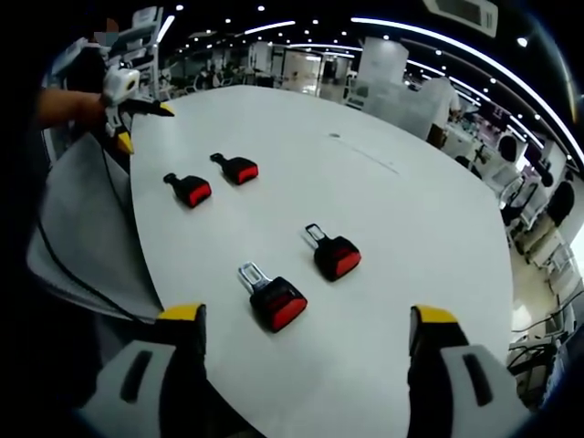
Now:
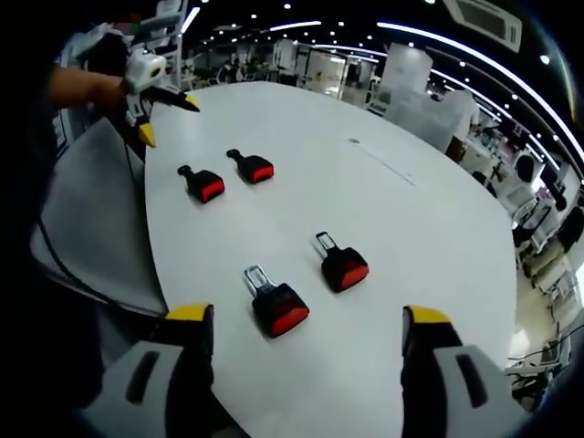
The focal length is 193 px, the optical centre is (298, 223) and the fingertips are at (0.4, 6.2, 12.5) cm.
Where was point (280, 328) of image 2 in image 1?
[280, 321]
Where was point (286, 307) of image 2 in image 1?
[284, 300]
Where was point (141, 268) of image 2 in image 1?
[137, 278]
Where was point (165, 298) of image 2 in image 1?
[162, 304]
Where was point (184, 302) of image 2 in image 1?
[178, 302]
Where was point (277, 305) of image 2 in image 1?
[275, 299]
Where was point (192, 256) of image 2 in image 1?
[184, 260]
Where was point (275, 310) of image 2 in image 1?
[273, 304]
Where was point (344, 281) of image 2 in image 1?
[338, 269]
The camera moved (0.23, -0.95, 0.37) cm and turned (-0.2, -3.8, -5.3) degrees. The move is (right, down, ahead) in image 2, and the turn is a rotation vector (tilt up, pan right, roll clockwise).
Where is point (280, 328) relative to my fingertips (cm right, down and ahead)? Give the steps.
In image 1: (280, 321)
Lens distortion: too large to triangulate
Depth ~ 17.7 cm
Right of the camera ~ -1.8 cm
Down from the camera ~ 10.8 cm
From the fingertips = (right, down, depth) - fingertips = (-1.8, 10.8, 17.7) - (0.4, 6.2, 12.5) = (-2.2, 4.6, 5.2) cm
Would the fingertips close on that exact spot? no
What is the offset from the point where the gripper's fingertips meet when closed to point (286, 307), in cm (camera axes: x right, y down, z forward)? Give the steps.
In image 1: (284, 300)
Lens distortion: too large to triangulate
Depth ~ 18.6 cm
Right of the camera ~ -1.1 cm
Down from the camera ~ 8.7 cm
From the fingertips = (right, down, depth) - fingertips = (-1.1, 8.7, 18.6) - (0.4, 6.2, 12.5) = (-1.5, 2.5, 6.1) cm
Would the fingertips close on that exact spot? no
